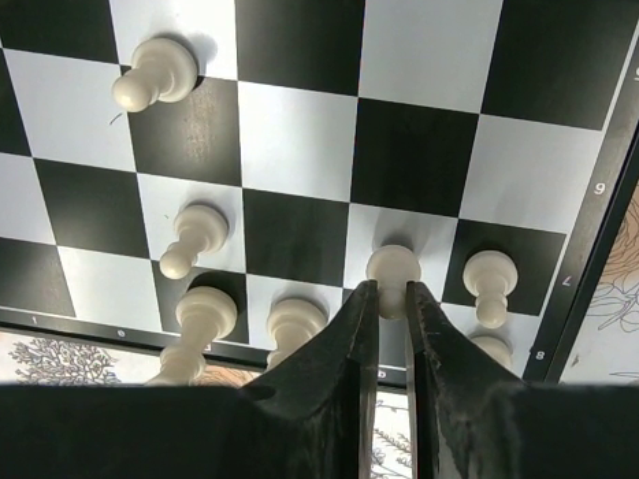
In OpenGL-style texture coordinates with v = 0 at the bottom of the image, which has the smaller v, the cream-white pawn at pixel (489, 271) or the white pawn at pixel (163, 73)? the cream-white pawn
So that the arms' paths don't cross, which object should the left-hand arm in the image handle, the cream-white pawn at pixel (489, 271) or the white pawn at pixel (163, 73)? the white pawn
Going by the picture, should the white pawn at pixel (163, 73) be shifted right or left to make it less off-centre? right
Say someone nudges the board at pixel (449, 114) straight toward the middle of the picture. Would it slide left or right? left
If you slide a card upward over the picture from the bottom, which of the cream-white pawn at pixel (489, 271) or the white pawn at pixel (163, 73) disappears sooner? the cream-white pawn
